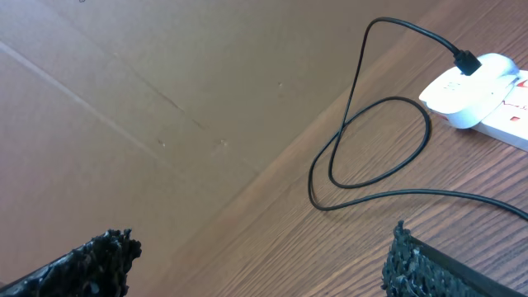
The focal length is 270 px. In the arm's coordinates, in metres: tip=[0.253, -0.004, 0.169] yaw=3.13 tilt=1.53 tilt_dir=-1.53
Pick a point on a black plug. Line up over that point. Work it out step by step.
Black plug: at (468, 64)
Going straight down, the gripper lands: below the image
Offset right in the image ≈ 0.146 m
Offset up in the image ≈ 0.182 m
Image right, in the arm's axes = (cos(yaw), sin(yaw)) = (cos(3.13), sin(3.13)) = (-1.000, 0.012)
Image up, in the arm's axes = (-sin(yaw), cos(yaw)) = (-0.012, -1.000)
Move = offset right × image right + offset up × image up = 0.146 × (-1.000, 0.012) + 0.182 × (-0.012, -1.000) = (-0.148, -0.180) m
New position = tip + move = (0.253, -0.004) + (-0.148, -0.180) = (0.105, -0.184) m
Distance to move = √((-0.148)² + (-0.180)²) = 0.233 m
Lined up before the move (within 0.02 m)? 0.233 ≥ 0.02, so no
